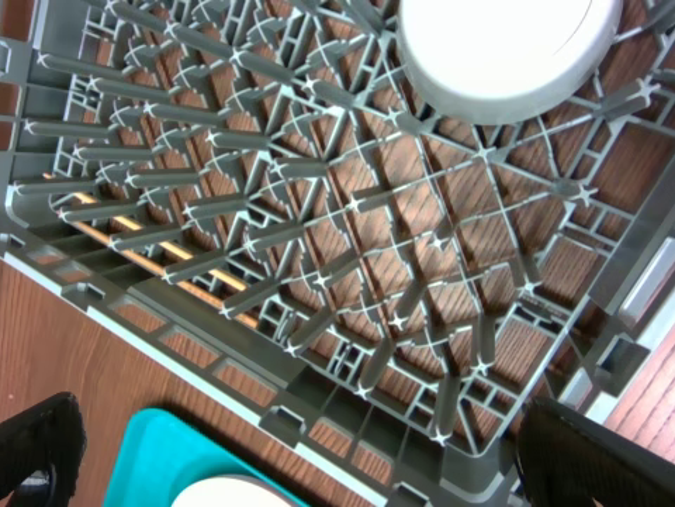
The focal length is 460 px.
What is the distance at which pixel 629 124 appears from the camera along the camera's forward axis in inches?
11.55

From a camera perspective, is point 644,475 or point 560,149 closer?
point 644,475

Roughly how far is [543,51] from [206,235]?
290mm

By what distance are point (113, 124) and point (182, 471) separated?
0.356 metres

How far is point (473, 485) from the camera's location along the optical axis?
0.318m

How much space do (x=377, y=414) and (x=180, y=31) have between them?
331 mm

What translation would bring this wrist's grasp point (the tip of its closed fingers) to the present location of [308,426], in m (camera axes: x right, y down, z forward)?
(-0.012, 0.085, 0.221)

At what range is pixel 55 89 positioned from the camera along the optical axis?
0.387 meters

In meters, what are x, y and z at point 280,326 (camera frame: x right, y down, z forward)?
(-0.049, 0.061, 0.386)

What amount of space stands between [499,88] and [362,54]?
131mm

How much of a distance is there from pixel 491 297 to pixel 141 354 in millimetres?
344

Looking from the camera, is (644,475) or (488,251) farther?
(488,251)

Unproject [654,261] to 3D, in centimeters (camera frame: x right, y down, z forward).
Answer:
(16.3, 0.4, 24.9)

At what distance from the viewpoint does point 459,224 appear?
1.106ft

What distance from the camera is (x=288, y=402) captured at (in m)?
0.334

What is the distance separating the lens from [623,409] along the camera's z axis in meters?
0.332

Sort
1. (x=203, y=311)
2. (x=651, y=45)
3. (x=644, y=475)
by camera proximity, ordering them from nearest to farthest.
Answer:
(x=644, y=475) → (x=651, y=45) → (x=203, y=311)

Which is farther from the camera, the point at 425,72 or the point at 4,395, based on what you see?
the point at 4,395

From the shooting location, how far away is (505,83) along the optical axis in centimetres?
23.3

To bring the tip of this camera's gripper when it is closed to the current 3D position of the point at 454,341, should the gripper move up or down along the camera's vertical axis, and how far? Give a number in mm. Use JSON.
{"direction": "down", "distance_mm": 32}

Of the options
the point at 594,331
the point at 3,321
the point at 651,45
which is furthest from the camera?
the point at 3,321

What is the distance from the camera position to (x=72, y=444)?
87 mm

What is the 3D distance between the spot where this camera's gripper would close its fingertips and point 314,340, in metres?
0.263

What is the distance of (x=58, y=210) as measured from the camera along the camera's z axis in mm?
424

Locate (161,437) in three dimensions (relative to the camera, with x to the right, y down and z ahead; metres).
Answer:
(-0.187, 0.194, 0.468)

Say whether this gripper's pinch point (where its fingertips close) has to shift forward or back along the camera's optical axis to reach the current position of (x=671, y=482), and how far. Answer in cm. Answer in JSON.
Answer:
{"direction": "back", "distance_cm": 3.1}

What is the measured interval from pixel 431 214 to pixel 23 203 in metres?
0.366
